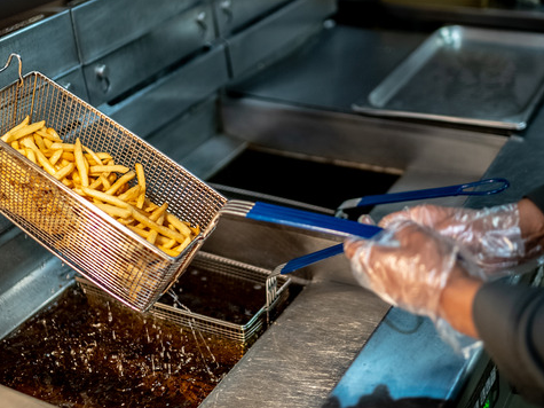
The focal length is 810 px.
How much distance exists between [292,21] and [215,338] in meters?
1.36

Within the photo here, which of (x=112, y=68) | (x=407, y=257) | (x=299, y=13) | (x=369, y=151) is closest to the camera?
(x=407, y=257)

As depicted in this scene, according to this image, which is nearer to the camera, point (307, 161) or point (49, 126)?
point (49, 126)

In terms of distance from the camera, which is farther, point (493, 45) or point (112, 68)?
point (493, 45)

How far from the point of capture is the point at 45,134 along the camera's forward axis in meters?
1.46

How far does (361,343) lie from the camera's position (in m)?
1.51

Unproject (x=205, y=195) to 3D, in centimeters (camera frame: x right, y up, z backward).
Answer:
(-12, 2, -150)

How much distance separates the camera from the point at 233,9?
2.30m

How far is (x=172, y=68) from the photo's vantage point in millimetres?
2119

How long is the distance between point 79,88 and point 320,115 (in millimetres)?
729

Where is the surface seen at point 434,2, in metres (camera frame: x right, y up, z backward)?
(0.58, 0.72, -2.87)

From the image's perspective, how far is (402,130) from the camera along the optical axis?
2170mm

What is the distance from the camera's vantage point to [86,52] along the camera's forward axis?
1797 mm

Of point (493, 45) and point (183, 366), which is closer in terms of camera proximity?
point (183, 366)

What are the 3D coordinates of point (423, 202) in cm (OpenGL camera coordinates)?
(37, 0, -195)

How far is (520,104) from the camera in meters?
2.21

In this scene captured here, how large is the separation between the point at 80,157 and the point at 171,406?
1.55ft

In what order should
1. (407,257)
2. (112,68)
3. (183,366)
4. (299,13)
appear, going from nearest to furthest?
(407,257)
(183,366)
(112,68)
(299,13)

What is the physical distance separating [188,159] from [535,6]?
4.46 ft

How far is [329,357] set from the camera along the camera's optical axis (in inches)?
58.5

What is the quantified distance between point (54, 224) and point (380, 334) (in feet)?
1.97

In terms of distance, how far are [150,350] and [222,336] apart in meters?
0.15

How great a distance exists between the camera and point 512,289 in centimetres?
105
